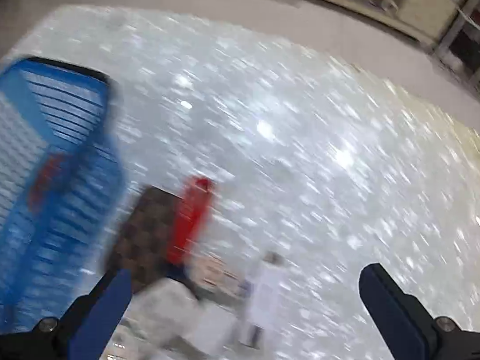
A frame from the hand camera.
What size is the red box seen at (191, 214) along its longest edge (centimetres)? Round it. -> I'd guess 9 centimetres.
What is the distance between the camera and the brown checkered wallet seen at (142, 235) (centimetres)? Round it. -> Its depth is about 25 centimetres.
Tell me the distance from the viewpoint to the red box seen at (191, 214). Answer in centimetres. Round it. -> Somewhere near 26 centimetres.
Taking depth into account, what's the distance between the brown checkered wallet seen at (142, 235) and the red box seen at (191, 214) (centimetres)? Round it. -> The distance is about 5 centimetres.
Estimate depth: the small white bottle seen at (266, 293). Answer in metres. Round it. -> Its depth is about 0.24 metres.
